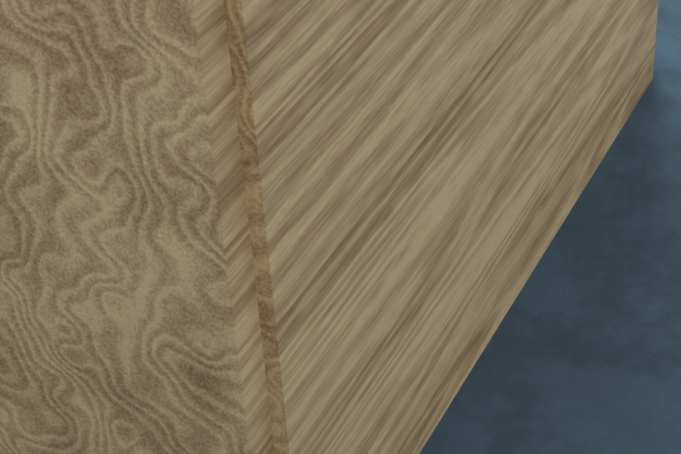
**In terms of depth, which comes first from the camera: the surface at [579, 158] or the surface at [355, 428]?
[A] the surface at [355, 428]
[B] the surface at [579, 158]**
[A] the surface at [355, 428]

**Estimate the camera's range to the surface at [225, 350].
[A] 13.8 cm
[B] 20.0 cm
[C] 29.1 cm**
[C] 29.1 cm

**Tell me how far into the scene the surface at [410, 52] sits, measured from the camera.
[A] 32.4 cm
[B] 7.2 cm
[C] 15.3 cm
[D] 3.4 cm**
[A] 32.4 cm

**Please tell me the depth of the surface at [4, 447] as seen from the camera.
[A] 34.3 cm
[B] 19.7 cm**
[A] 34.3 cm

